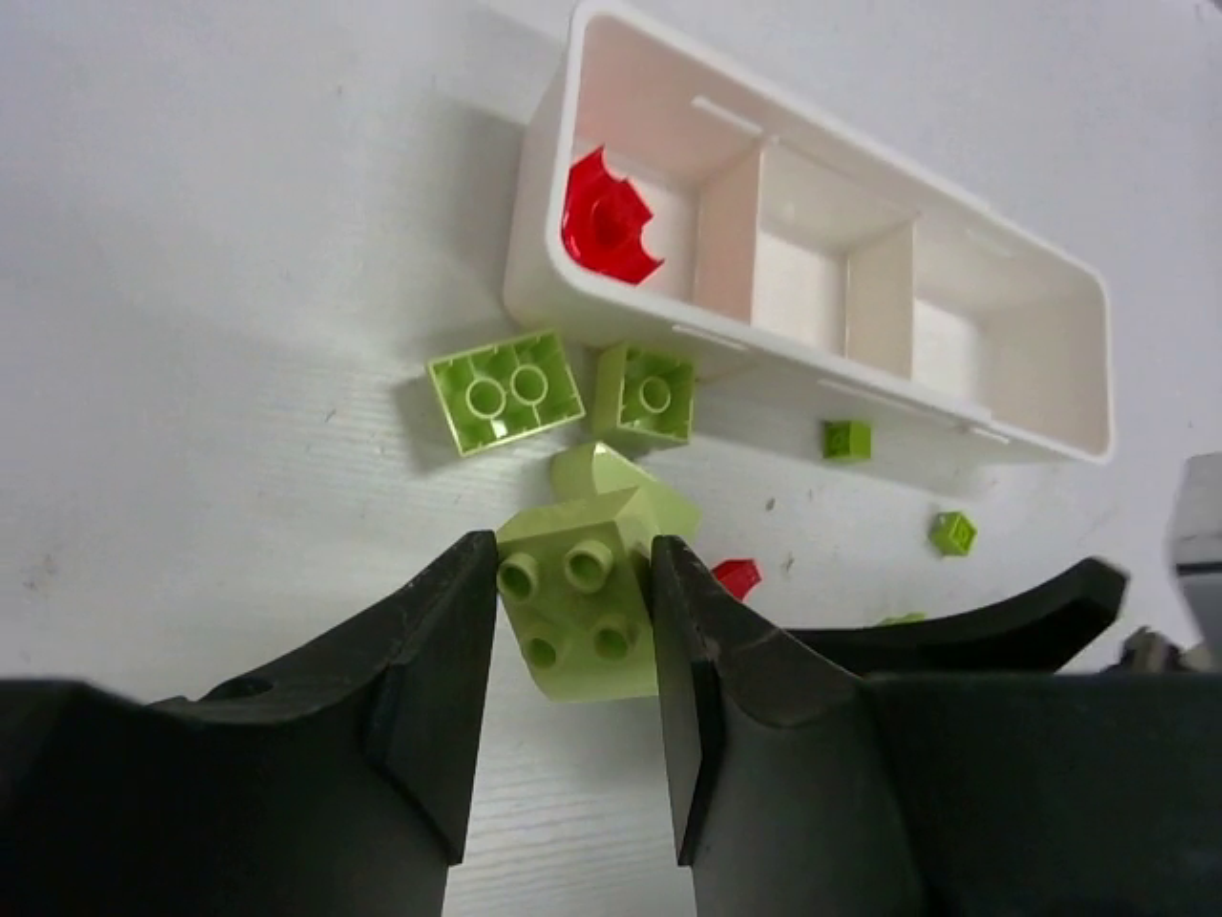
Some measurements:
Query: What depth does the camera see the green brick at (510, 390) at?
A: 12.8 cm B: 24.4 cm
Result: B
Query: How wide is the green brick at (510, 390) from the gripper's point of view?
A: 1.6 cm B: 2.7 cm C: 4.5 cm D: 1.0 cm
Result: C
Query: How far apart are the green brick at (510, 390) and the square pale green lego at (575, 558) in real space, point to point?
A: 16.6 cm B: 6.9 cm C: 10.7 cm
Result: C
